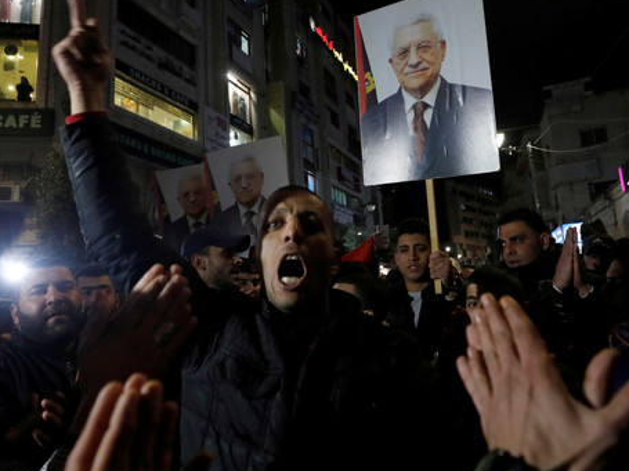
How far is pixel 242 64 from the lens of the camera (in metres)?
26.0

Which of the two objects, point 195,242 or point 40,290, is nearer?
point 40,290

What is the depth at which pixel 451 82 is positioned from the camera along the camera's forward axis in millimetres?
4760

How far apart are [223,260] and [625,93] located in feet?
118

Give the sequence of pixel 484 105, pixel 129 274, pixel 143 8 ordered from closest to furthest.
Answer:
1. pixel 129 274
2. pixel 484 105
3. pixel 143 8

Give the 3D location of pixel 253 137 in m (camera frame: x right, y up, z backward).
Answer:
(-3.76, 5.95, -26.56)

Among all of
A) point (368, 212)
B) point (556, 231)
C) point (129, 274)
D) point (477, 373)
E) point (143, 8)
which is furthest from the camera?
point (368, 212)

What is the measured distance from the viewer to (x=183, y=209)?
28.0ft

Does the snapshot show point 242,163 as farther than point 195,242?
Yes

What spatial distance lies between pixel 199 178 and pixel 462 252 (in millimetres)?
57797

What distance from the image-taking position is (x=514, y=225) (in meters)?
5.03

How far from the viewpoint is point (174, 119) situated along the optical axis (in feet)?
67.7

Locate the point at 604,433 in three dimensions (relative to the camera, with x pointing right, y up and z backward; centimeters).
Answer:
(74, -50, -116)

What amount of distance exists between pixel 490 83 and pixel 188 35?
21.0 m

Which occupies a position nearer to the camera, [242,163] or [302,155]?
[242,163]

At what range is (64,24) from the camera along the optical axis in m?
16.0

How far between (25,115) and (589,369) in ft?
56.9

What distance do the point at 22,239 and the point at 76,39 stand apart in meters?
11.7

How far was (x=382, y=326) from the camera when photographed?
83.7 inches

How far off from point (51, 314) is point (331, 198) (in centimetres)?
3018

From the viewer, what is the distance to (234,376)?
1792 mm

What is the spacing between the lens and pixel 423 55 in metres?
4.86

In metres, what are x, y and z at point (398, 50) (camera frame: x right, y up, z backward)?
(0.93, 2.08, -5.02)
